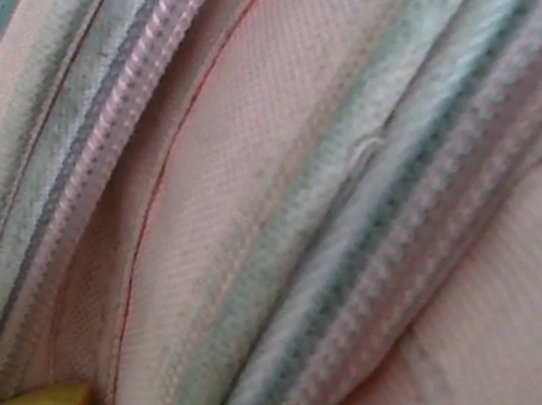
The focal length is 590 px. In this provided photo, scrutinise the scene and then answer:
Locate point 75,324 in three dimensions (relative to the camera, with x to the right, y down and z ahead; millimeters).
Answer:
(-28, 18, 82)

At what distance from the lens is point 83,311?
82 mm

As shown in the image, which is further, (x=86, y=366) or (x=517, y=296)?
(x=86, y=366)

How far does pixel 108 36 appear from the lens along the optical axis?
2.83 inches

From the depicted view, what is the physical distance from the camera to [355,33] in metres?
0.065

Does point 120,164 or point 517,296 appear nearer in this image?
point 517,296

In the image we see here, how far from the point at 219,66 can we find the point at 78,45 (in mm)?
19

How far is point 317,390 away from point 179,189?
29 mm

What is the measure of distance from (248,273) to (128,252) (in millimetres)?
22

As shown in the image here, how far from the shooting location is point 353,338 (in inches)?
2.50

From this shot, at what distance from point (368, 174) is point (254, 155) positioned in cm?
1.4

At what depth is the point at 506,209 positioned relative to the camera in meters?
0.063

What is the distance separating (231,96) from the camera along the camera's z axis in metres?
0.072

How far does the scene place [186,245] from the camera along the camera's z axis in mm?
71

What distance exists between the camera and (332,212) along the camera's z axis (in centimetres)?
6.2

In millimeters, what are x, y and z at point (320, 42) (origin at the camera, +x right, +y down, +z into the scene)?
(5, -18, 67)

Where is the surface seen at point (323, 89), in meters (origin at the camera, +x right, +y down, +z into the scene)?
(0.006, -0.012, 0.065)

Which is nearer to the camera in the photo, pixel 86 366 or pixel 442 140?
pixel 442 140

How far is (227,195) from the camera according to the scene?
0.226ft

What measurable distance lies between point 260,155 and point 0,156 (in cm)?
3.7

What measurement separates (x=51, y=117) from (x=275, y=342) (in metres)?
0.041
